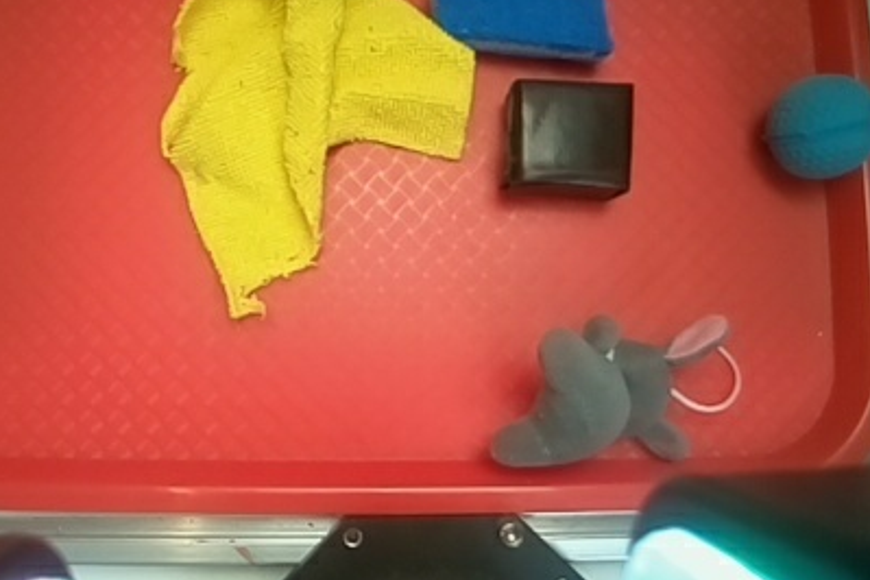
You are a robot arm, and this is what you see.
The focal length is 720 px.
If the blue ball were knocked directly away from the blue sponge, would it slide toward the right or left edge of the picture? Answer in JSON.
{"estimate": "right"}
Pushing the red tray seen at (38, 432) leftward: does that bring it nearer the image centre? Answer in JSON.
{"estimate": "no"}
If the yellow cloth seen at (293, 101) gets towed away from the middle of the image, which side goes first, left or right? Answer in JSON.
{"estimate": "left"}
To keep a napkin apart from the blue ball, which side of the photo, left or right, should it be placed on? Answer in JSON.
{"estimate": "left"}
